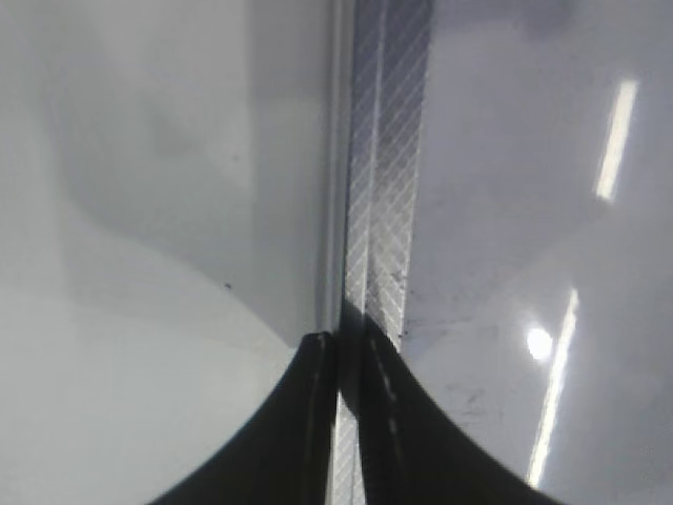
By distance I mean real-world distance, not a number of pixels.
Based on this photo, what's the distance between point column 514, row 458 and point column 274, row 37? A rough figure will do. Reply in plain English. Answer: A string stretched from point column 514, row 458 to point column 274, row 37 would measure 15cm.
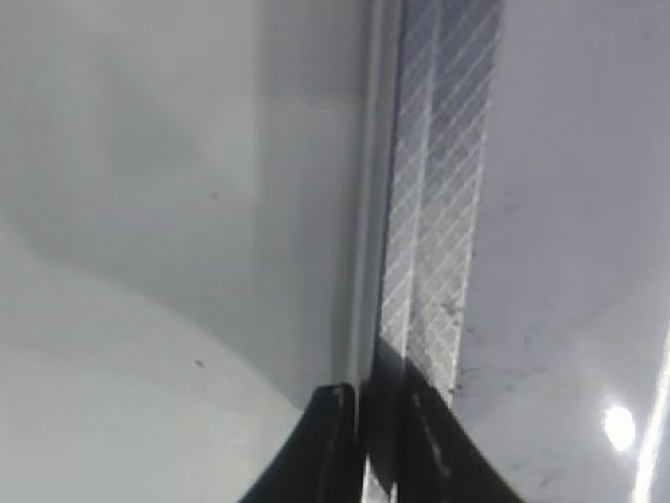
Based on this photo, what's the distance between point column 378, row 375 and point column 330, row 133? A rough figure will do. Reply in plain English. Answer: A string stretched from point column 378, row 375 to point column 330, row 133 would measure 5cm.
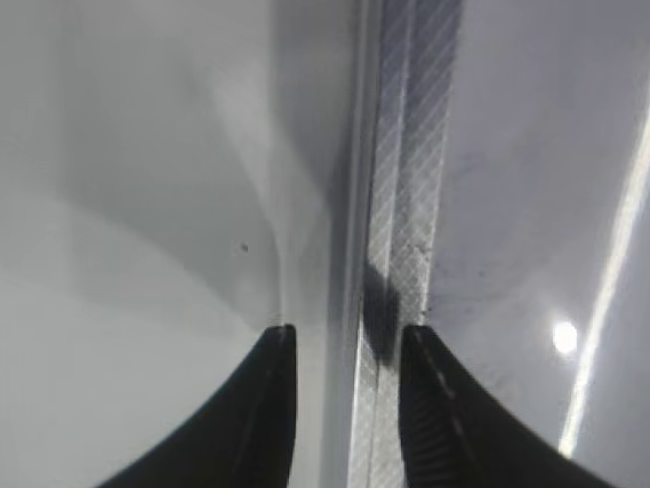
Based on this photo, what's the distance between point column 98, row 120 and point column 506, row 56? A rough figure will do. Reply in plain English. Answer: A string stretched from point column 98, row 120 to point column 506, row 56 would measure 9cm.
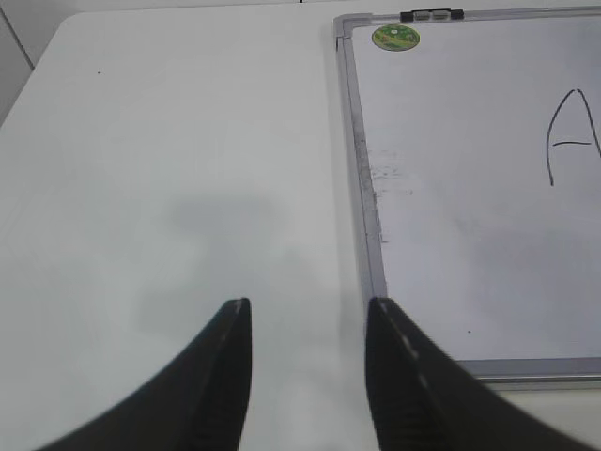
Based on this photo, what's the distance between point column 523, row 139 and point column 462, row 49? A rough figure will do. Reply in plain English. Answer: A string stretched from point column 523, row 139 to point column 462, row 49 would measure 15cm.
